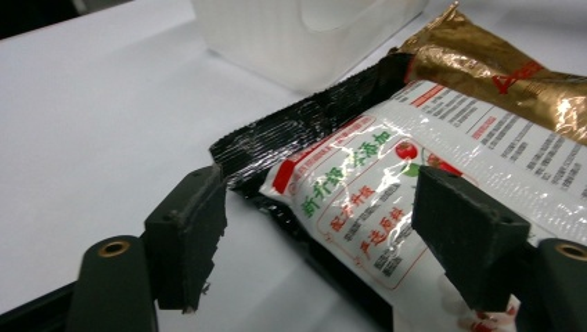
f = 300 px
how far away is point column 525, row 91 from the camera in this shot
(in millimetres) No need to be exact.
Close to 179 mm.

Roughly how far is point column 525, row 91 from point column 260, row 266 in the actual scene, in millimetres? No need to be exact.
approx 184 mm

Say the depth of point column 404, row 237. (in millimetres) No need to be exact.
Roughly 118 mm from the viewpoint.

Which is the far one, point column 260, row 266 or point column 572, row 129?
point column 572, row 129

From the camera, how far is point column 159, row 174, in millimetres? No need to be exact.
The camera is 178 mm from point column 159, row 174.

